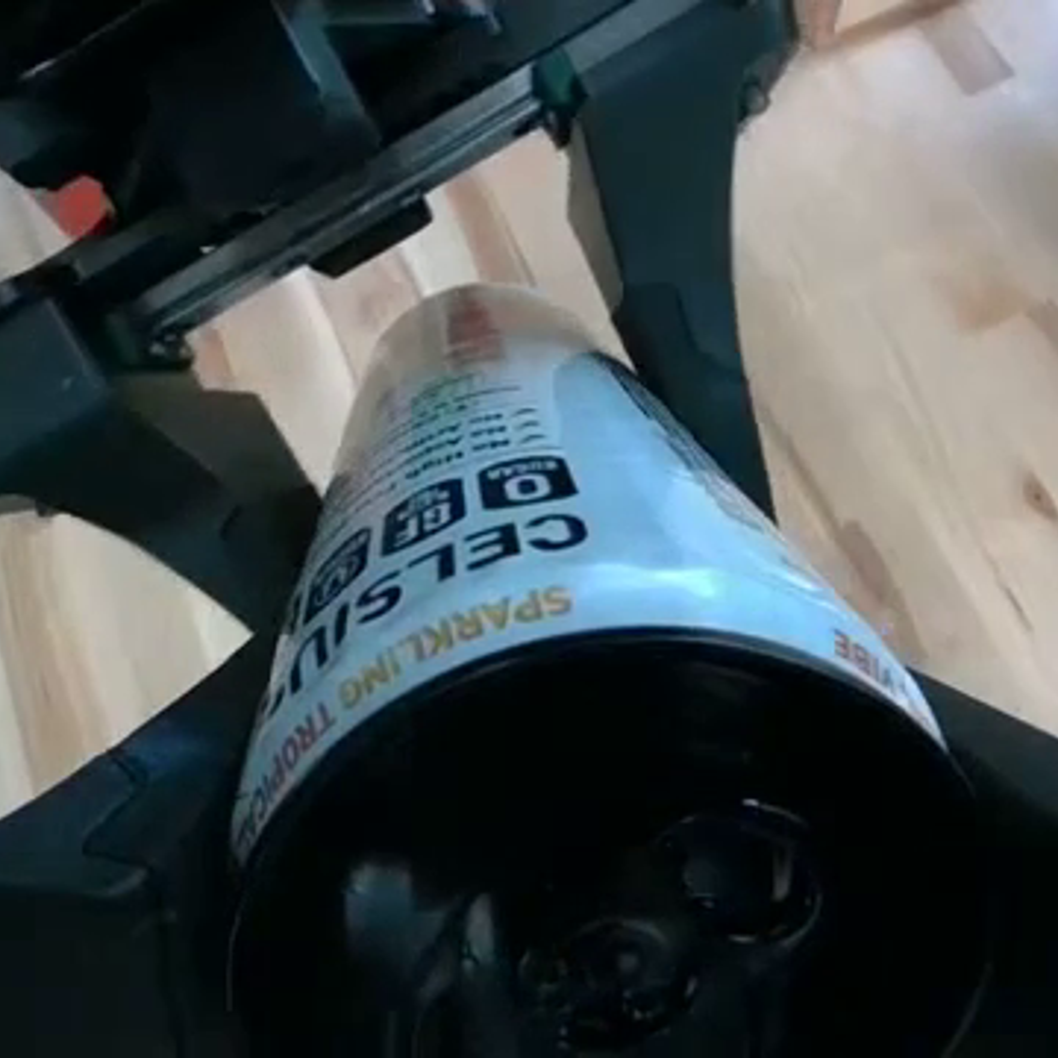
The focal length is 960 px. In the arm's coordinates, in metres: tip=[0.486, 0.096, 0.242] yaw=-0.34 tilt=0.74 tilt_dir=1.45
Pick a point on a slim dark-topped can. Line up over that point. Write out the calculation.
Slim dark-topped can: pixel (606, 841)
Where the gripper would land: (590, 682)
Error right in the image ~ 0.004 m
Error up in the image ~ -0.019 m
Image right, in the arm's axes = (cos(yaw), sin(yaw)) = (cos(-0.34), sin(-0.34)) = (0.943, -0.333)
Image up, in the arm's axes = (-sin(yaw), cos(yaw)) = (0.333, 0.943)
Move = error right * image right + error up * image up = 0.004 * (0.943, -0.333) + (-0.019) * (0.333, 0.943) = (-0.003, -0.019) m
Target = tip + move = (0.486, 0.096) + (-0.003, -0.019) = (0.483, 0.077) m
Length of the move = sqrt((-0.003)**2 + (-0.019)**2) = 0.019 m
Lined up already (within 0.02 m)? 0.019 < 0.02, so yes
